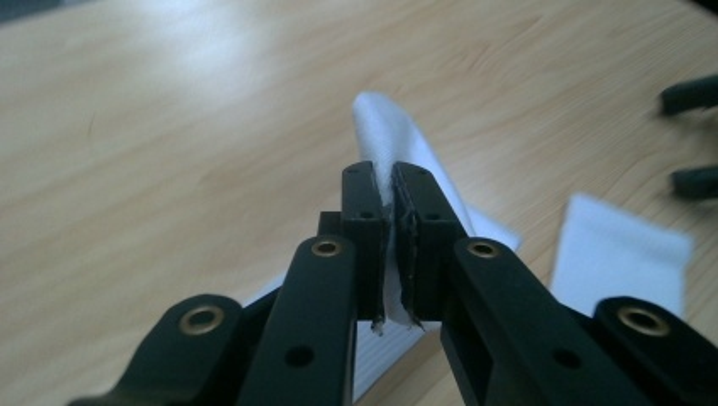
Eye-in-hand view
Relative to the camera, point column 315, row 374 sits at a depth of 49 mm.
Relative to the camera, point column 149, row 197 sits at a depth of 209 mm.
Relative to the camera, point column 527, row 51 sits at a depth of 300 mm.
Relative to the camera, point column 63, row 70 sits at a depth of 250 mm.
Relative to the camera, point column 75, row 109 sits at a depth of 235 mm.
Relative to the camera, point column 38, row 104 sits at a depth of 234 mm.
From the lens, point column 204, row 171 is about 221 mm away.
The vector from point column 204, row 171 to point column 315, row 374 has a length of 197 mm.
